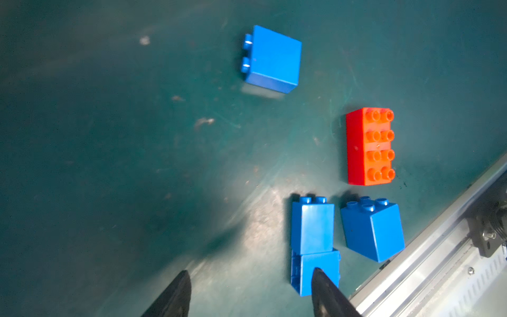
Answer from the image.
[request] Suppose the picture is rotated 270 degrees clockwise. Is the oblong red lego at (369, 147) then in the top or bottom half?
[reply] top
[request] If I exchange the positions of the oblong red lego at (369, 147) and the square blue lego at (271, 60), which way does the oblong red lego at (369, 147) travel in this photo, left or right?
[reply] left
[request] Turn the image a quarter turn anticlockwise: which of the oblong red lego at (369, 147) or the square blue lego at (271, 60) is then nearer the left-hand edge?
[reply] the square blue lego
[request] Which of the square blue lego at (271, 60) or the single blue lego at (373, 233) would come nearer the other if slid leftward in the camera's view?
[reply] the single blue lego
